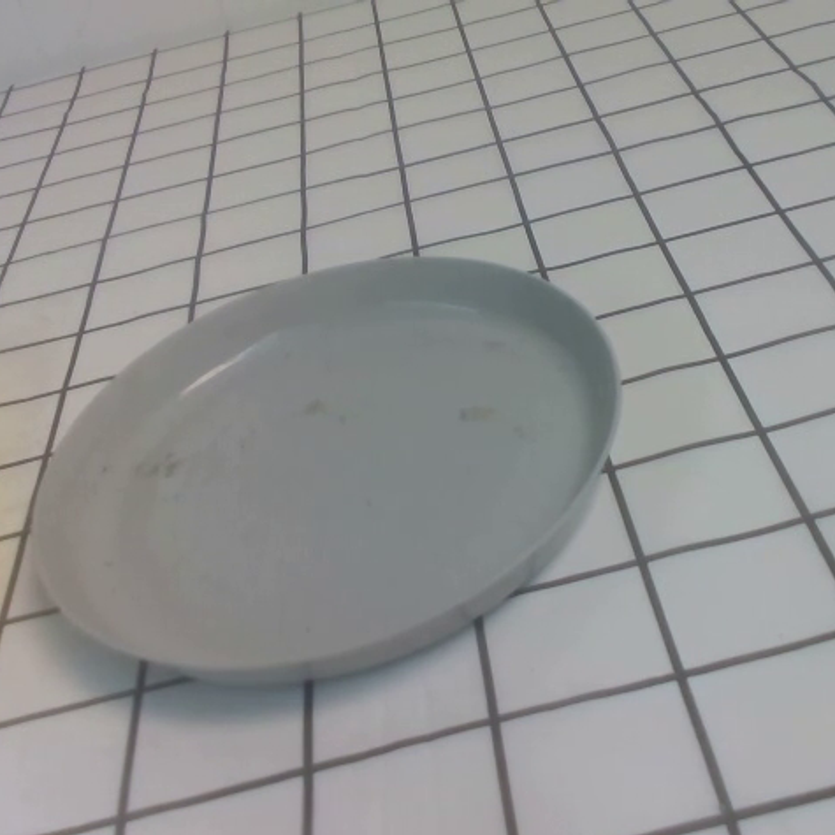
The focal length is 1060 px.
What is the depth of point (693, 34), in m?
0.566
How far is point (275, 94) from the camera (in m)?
0.607
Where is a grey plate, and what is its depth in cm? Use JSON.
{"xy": [327, 475], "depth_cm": 35.3}
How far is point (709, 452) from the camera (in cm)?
33.2
